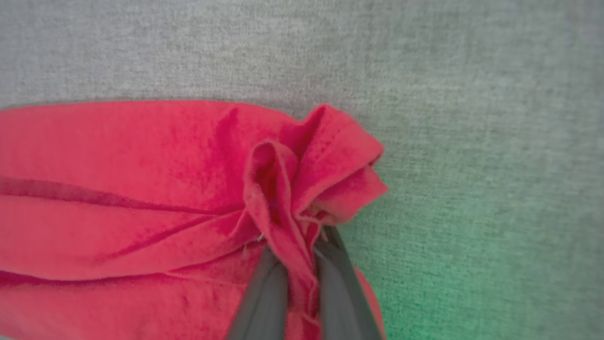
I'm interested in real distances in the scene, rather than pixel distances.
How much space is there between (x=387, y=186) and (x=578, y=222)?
57 millimetres

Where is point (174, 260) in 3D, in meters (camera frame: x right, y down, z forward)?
(-0.047, 0.033, 0.095)

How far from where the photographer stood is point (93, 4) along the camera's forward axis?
104 mm

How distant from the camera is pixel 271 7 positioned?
0.288ft

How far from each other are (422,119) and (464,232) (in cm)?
3.9

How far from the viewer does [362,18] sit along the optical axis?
0.269 ft

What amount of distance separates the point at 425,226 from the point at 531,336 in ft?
0.16

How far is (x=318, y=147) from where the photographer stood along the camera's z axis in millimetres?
82

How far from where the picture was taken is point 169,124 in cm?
9.4

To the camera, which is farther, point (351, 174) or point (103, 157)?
point (103, 157)

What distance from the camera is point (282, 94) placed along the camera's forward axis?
0.09 metres

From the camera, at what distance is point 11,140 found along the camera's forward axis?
11.2cm

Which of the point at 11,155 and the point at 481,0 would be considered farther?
the point at 11,155

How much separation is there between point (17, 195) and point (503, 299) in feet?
0.67

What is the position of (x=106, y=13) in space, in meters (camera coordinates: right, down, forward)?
(-0.083, -0.066, 0.103)

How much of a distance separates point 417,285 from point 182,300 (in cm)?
8.7

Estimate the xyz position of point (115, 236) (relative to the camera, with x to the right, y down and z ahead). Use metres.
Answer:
(-0.073, 0.026, 0.099)

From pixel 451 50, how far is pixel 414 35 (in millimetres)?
12

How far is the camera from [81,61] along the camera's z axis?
108mm

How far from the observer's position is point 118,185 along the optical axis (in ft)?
0.33

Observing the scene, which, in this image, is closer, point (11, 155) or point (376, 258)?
point (376, 258)
